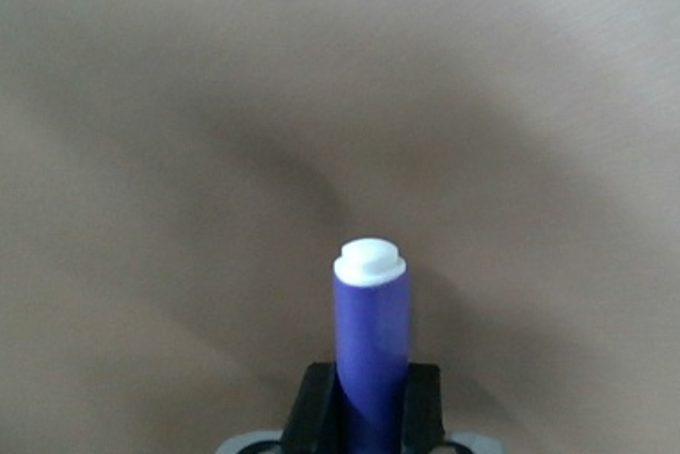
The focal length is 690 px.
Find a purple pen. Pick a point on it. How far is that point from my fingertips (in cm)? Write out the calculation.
Where the fingertips would meet: at (369, 407), depth ≈ 16.4 cm
Purple pen: at (369, 285), depth ≈ 13.8 cm
Ahead = object depth − fingertip depth = 13.8 − 16.4 = -2.6 cm
Right of the fingertips ≈ 0.2 cm
Down from the fingertips ≈ -3.4 cm
Distance = √(ahead² + right² + down²) = √((-2.6)² + 0.2² + (-3.4)²) = 4.3 cm
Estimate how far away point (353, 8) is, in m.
0.146
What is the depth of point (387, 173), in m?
0.153
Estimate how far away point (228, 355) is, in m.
0.164
